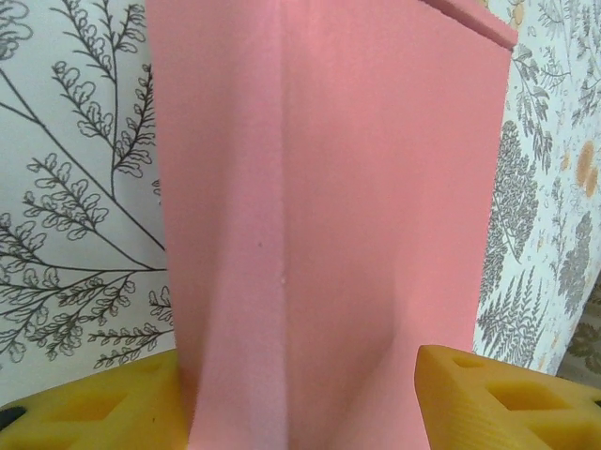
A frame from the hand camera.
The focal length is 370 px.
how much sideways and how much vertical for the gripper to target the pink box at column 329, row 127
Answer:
0.1 inches right, then 2.4 inches up.
